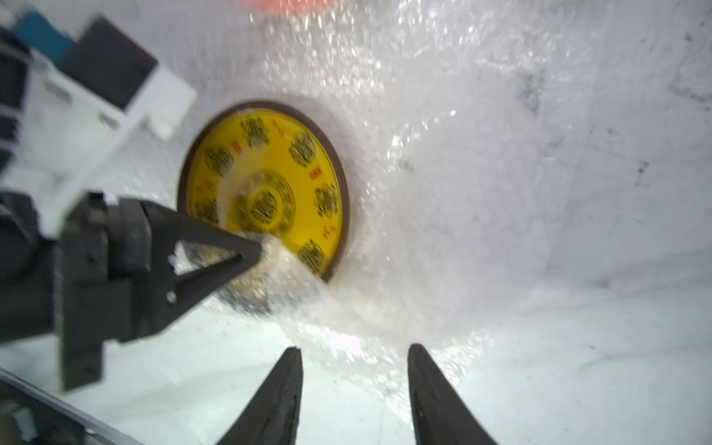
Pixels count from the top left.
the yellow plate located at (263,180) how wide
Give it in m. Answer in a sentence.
The estimated width of the yellow plate located at (263,180) is 0.099 metres.
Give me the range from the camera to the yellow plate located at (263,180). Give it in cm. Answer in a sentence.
In this image, the depth of the yellow plate located at (263,180) is roughly 20.7 centimetres.
